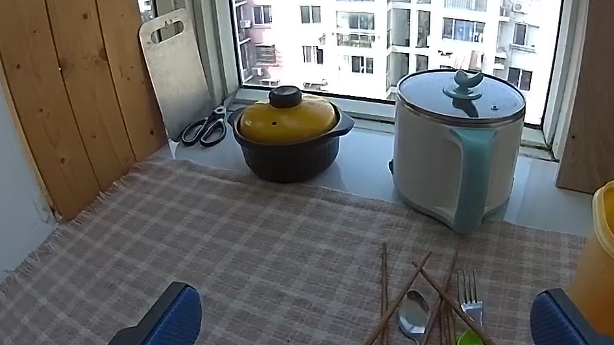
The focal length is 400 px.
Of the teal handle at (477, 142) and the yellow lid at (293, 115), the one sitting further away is the yellow lid.
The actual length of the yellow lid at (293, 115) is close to 5.6 in.
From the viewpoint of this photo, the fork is 16.9 in away.
